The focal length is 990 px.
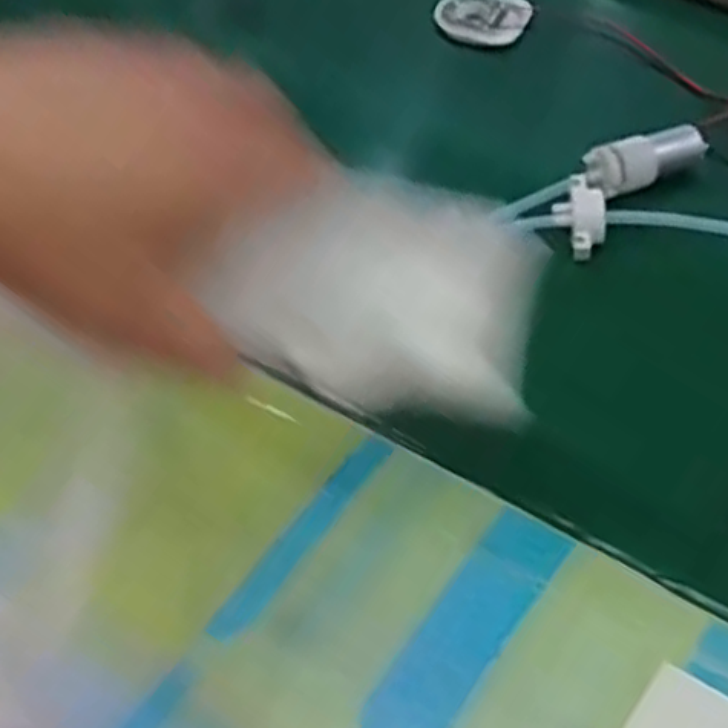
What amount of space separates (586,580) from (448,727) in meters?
0.079

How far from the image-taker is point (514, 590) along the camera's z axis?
373 mm

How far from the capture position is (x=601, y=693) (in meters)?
0.343

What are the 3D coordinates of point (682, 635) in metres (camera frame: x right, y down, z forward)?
(0.119, 0.101, 0.352)

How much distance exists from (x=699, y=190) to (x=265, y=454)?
0.901 ft

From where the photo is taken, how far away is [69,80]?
0.272 meters

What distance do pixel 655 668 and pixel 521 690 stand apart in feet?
0.162

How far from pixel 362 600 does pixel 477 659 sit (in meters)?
0.051

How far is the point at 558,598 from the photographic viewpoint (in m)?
0.369

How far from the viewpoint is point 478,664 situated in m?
0.358

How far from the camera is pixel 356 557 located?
391 mm

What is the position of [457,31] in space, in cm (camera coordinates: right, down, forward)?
(6.0, -20.7, 64.6)

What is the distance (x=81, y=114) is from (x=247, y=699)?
208 mm

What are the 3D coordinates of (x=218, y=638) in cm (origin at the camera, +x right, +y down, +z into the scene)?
(-5.5, 10.5, 37.3)

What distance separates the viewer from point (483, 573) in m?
0.380

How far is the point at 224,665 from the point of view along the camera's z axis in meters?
0.364

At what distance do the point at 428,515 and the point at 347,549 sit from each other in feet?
0.117

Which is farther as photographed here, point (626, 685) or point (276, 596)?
point (276, 596)

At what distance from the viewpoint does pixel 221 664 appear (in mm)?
364
